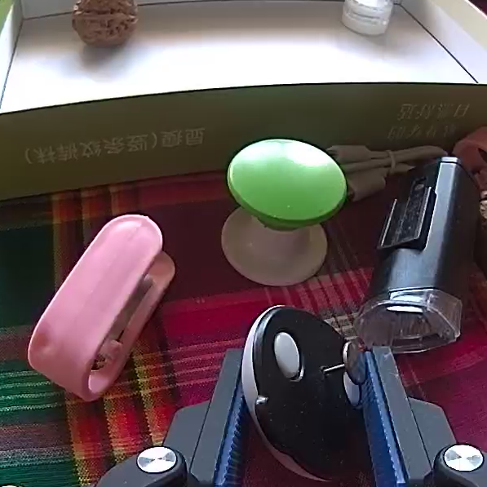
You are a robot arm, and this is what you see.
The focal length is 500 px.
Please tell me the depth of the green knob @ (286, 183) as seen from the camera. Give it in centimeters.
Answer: about 13.7 cm
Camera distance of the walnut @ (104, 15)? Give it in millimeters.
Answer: about 201 mm
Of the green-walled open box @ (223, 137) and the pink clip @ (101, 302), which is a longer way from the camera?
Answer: the green-walled open box
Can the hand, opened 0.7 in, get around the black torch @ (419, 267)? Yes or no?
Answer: no
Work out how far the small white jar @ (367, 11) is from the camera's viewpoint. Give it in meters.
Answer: about 0.257 m
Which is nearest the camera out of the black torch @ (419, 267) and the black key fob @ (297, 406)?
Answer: the black key fob
